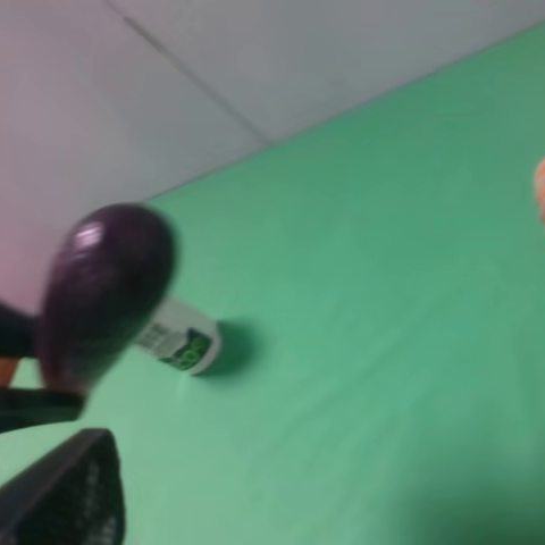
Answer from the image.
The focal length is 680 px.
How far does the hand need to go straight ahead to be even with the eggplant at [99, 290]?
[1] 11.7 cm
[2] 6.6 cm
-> 1
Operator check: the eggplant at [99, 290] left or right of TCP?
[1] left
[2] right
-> 1
